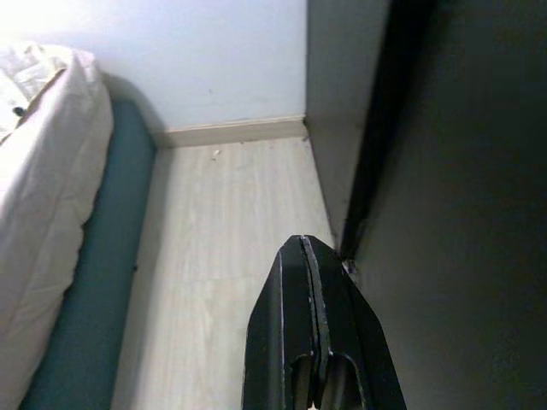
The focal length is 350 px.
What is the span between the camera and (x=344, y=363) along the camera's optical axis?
0.218ft

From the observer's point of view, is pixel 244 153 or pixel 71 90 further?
pixel 244 153

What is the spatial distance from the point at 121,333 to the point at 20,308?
0.316 m

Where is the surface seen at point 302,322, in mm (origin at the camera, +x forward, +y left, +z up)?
(72, -6, -24)

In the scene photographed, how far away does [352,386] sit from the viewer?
0.065 m

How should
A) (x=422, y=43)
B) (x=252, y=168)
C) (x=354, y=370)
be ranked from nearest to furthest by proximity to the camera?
(x=354, y=370)
(x=422, y=43)
(x=252, y=168)

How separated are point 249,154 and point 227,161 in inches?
2.91

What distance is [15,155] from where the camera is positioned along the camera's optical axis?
590 mm

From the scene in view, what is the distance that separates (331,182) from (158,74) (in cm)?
54.3

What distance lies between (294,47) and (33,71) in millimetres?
574

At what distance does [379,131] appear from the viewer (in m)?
0.452

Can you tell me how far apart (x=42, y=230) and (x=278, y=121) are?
705mm

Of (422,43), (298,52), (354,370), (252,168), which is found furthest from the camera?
(252,168)

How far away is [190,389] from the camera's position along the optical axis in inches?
28.82

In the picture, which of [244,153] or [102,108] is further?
[244,153]

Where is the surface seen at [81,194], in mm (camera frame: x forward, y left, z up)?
(698, 380, 18)

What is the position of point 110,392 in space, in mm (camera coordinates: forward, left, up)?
(730, 336, -387)

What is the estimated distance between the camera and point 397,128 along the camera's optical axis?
425 millimetres

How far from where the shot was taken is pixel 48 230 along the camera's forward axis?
1.955 feet

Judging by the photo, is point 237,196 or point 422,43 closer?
point 422,43

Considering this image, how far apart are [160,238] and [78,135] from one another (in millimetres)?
343

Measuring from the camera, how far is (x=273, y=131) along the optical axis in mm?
1121

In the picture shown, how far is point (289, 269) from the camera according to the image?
0.085 metres
